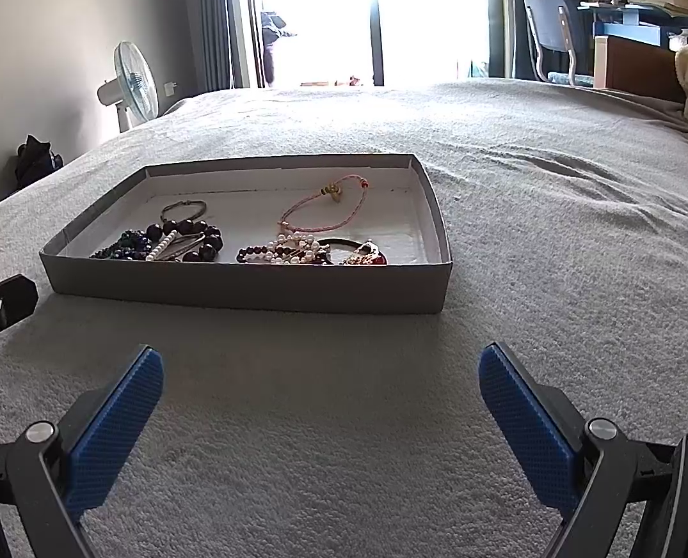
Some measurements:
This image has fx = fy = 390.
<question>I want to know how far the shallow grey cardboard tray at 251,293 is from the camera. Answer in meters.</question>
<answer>0.229 m.</answer>
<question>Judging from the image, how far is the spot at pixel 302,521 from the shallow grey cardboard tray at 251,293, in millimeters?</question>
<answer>137 mm.</answer>
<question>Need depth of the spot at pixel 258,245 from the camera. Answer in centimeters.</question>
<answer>30.5 cm.</answer>
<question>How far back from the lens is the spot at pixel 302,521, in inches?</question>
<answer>5.1 in.</answer>
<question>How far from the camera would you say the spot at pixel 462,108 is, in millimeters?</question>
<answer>715 mm.</answer>
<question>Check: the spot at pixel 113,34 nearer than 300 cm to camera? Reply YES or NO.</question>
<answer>YES.</answer>
